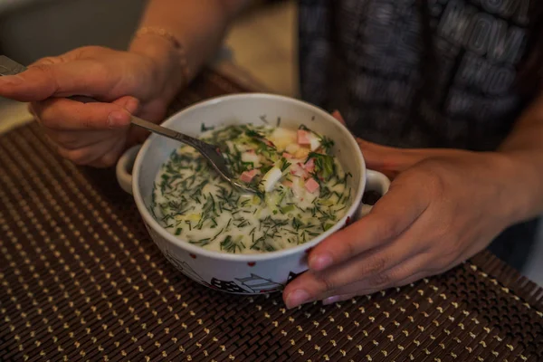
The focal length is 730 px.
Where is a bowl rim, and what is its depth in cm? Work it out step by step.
Pixel: (233, 255)
Edge pixels: (134, 194), (366, 170)
Size in the image = sqrt((366 - 134)^2 + (194 - 170)^2) = 233 px
True size ≈ 13.0 cm
Depth = focal length * true size / size in the image = 730 * 13.0 / 233 = 40.7 cm
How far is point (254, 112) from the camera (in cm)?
51.5
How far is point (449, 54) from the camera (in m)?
0.559
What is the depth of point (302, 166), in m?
0.476
